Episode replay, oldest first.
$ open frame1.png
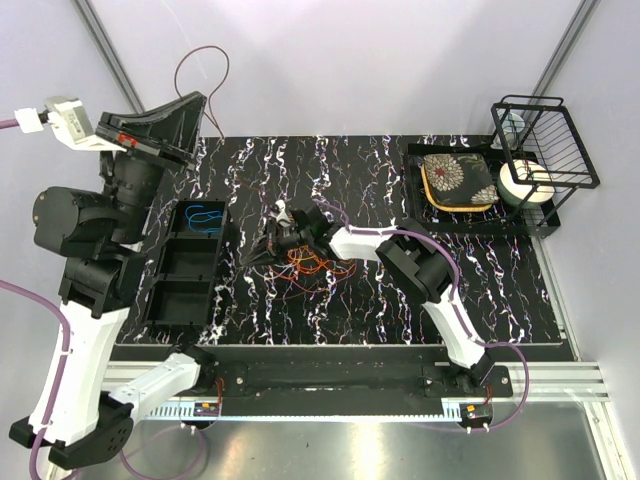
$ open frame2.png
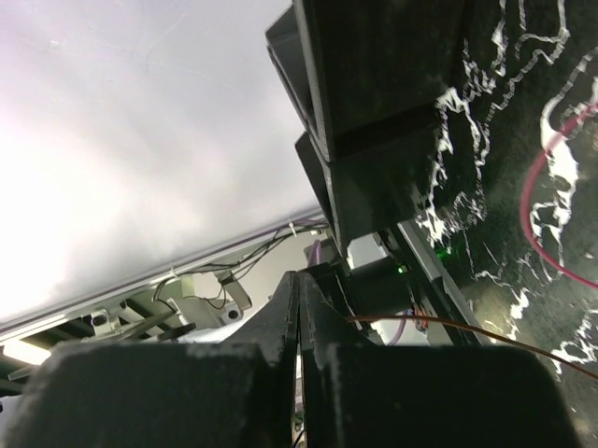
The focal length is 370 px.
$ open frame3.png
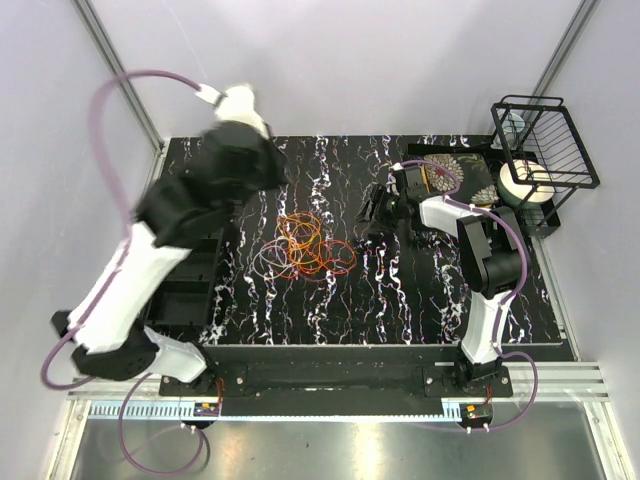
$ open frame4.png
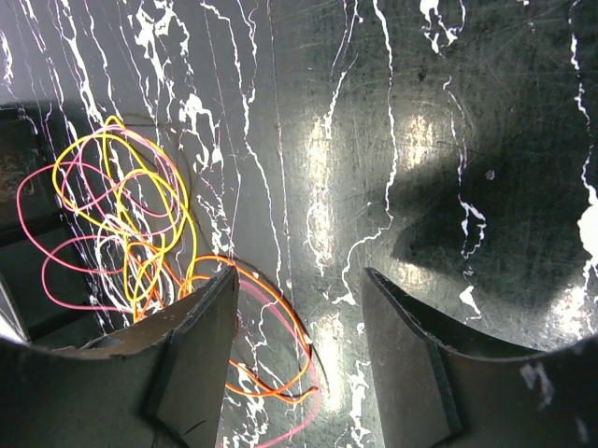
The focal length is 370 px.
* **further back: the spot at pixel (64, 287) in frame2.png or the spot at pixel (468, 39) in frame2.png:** The spot at pixel (64, 287) in frame2.png
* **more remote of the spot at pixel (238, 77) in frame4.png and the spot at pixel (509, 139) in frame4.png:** The spot at pixel (238, 77) in frame4.png
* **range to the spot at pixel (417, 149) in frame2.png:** 24 centimeters
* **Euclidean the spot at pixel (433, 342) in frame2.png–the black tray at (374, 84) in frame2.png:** 33 centimeters
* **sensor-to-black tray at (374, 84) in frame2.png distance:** 18 centimeters
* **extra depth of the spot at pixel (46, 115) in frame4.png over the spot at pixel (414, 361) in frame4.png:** 26 centimeters
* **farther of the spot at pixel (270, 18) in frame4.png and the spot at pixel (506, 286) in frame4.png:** The spot at pixel (270, 18) in frame4.png
